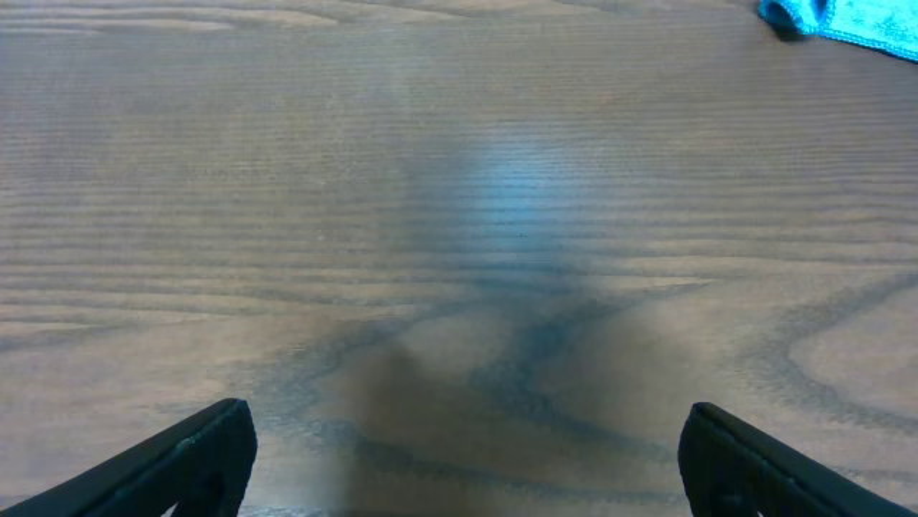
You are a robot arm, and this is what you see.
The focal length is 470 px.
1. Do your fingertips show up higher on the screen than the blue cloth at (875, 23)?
No.
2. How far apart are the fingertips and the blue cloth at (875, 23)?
13.6in.
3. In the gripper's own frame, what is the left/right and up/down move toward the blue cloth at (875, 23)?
9.5in right, 3.0in up.
